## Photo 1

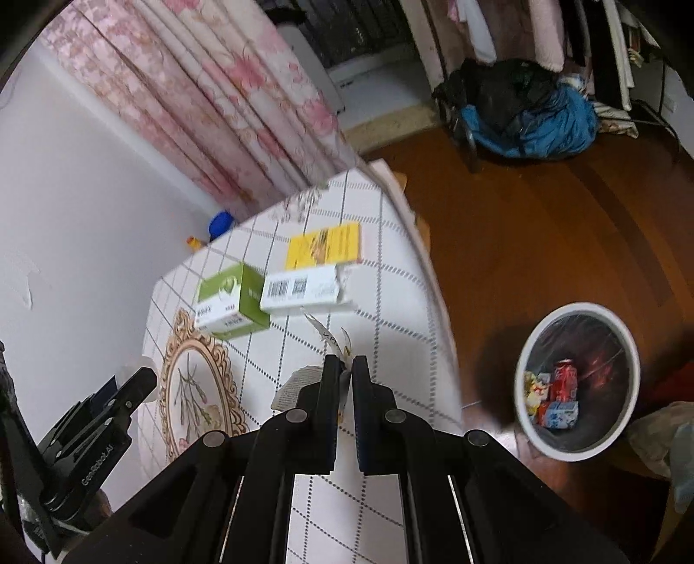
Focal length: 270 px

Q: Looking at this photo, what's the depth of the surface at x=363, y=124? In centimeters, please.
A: 121.9
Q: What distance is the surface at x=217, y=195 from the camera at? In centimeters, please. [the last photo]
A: 88.4
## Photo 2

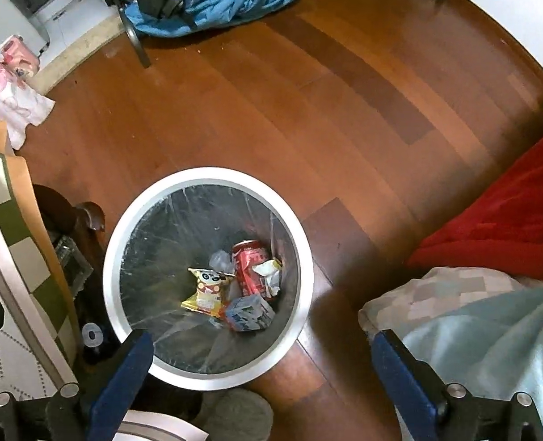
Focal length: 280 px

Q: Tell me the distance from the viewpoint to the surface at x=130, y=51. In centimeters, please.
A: 77.6
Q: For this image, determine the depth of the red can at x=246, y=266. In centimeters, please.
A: 45.9
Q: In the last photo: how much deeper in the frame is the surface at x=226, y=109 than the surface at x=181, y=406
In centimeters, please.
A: 19.8
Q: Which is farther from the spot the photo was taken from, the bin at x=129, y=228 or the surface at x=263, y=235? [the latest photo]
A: surface at x=263, y=235
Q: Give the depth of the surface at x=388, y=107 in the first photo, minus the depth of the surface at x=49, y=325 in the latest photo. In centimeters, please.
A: 94.2
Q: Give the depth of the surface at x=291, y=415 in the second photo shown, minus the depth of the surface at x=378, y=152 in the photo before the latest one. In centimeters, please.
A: -59.9
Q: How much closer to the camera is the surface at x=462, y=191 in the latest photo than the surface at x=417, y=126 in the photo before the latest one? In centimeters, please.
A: 47.8
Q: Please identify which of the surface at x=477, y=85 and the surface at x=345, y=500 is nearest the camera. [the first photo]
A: surface at x=345, y=500
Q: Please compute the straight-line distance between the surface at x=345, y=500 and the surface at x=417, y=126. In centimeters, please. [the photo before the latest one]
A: 133.6
